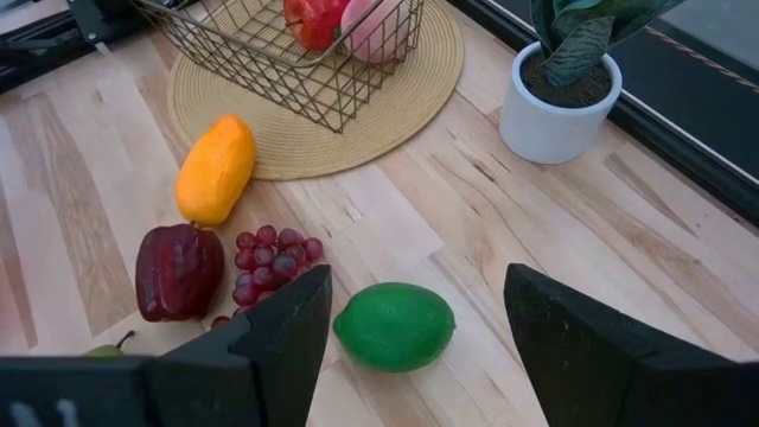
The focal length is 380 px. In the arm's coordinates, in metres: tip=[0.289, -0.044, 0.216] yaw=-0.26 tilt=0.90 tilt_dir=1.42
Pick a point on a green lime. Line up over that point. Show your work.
Green lime: pixel (394, 324)
Spot straight below the gripper: (434, 383)
Error right in the image ≈ -0.025 m
Error up in the image ≈ 0.032 m
Image right, in the arm's axes = (cos(yaw), sin(yaw)) = (cos(-0.26), sin(-0.26)) = (0.966, -0.257)
Image up, in the arm's axes = (-sin(yaw), cos(yaw)) = (0.257, 0.966)
Move = error right × image right + error up × image up = -0.025 × (0.966, -0.257) + 0.032 × (0.257, 0.966) = (-0.016, 0.037) m
New position = tip + move = (0.289, -0.044) + (-0.016, 0.037) = (0.273, -0.007) m
Distance to move = √((-0.016)² + 0.037²) = 0.040 m
Lined up already (within 0.02 m)? 0.040 ≥ 0.02, so no
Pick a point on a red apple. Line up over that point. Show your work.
Red apple: pixel (314, 23)
Spot straight below the gripper: (434, 383)
Error right in the image ≈ -0.109 m
Error up in the image ≈ 0.374 m
Image right, in the arm's axes = (cos(yaw), sin(yaw)) = (cos(-0.26), sin(-0.26)) = (0.966, -0.257)
Image up, in the arm's axes = (-sin(yaw), cos(yaw)) = (0.257, 0.966)
Move = error right × image right + error up × image up = -0.109 × (0.966, -0.257) + 0.374 × (0.257, 0.966) = (-0.009, 0.389) m
New position = tip + move = (0.289, -0.044) + (-0.009, 0.389) = (0.280, 0.345) m
Distance to move = √((-0.009)² + 0.389²) = 0.389 m
Lined up already (within 0.02 m)? 0.389 ≥ 0.02, so no
